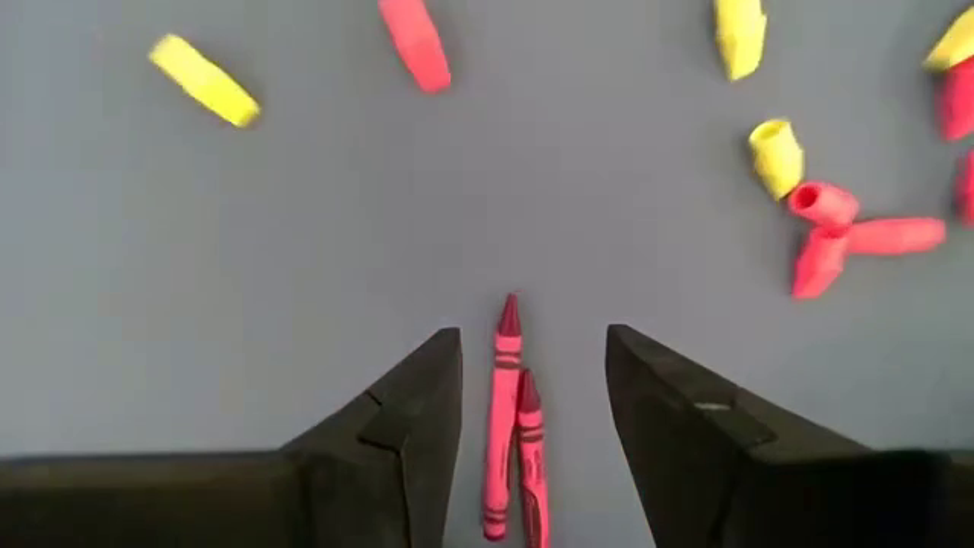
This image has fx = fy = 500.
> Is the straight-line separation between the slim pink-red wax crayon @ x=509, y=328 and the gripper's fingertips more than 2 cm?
yes
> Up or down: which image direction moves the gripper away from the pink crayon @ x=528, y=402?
up
